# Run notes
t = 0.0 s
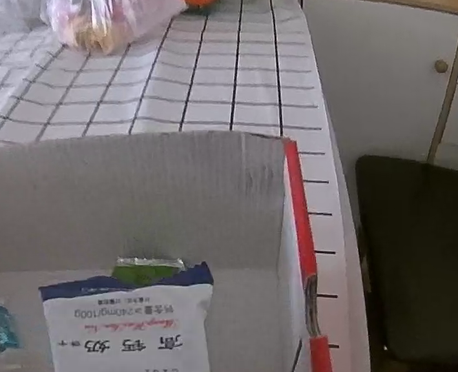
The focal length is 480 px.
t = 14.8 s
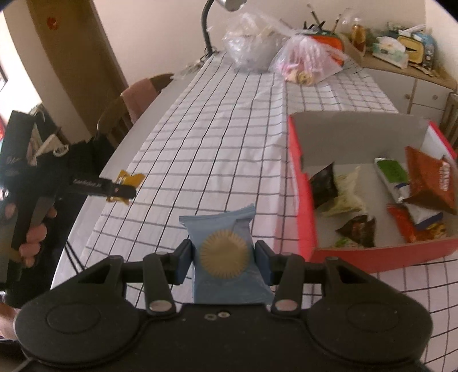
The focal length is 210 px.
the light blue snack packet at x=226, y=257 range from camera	0.119 m
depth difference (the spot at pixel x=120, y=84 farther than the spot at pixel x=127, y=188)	2.004 m
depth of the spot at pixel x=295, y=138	0.246 m
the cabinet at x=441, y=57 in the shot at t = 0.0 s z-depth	0.762 m
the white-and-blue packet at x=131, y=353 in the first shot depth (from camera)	0.128 m
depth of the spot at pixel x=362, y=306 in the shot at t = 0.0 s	0.307 m
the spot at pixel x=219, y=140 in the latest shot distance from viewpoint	0.449 m
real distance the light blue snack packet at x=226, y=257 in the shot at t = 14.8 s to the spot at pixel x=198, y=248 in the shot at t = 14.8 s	0.017 m
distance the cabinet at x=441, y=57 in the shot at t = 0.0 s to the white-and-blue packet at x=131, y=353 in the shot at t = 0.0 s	0.800 m
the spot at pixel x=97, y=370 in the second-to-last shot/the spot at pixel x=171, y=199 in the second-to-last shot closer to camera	the spot at pixel x=97, y=370 in the second-to-last shot
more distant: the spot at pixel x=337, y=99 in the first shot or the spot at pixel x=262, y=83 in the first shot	the spot at pixel x=337, y=99 in the first shot
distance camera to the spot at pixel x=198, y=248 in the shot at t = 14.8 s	0.121 m
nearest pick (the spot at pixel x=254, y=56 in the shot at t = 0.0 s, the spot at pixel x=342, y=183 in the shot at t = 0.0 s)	the spot at pixel x=342, y=183 in the shot at t = 0.0 s
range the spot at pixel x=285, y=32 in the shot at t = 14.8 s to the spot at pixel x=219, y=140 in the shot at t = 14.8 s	0.396 m
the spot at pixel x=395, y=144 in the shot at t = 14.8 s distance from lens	0.282 m
